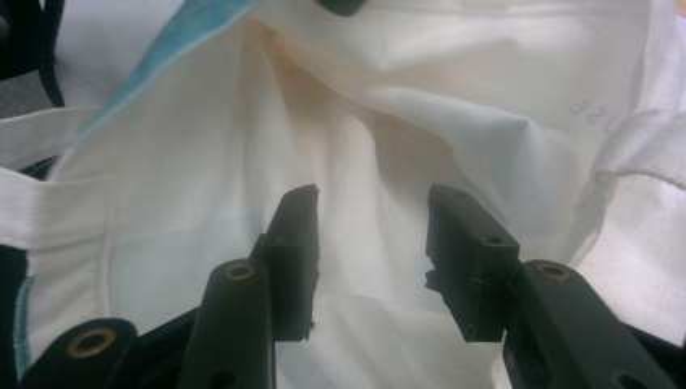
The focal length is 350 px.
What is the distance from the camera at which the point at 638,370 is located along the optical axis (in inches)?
1.88

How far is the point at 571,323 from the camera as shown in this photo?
5.6 cm

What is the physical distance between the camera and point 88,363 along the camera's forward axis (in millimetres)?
51

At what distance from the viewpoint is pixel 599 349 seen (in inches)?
2.01

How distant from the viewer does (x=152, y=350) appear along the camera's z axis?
0.197ft

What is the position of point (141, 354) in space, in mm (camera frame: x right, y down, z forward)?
(-34, 27, 58)

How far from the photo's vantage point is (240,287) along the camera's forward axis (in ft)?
0.211

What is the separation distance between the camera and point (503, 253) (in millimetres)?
70

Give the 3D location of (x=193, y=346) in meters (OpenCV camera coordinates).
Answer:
(-0.023, 0.023, 0.053)

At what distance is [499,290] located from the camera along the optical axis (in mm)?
72

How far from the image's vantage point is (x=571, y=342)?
0.052 metres
